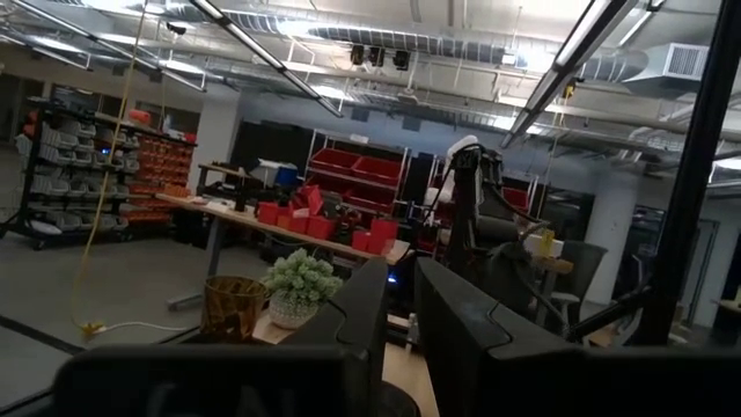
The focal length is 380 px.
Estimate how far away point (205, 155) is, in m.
5.27
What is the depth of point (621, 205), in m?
4.78
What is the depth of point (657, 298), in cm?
65.5
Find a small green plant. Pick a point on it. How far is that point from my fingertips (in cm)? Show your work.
Where the fingertips would meet: at (407, 277), depth ≈ 11.0 cm
Small green plant: at (299, 273), depth ≈ 71.5 cm
Ahead = object depth − fingertip depth = 71.5 − 11.0 = 60.5 cm
Right of the fingertips ≈ -15.1 cm
Down from the fingertips ≈ 9.9 cm
Total distance = √(ahead² + right² + down²) = √(60.5² + (-15.1)² + 9.9²) = 63.1 cm
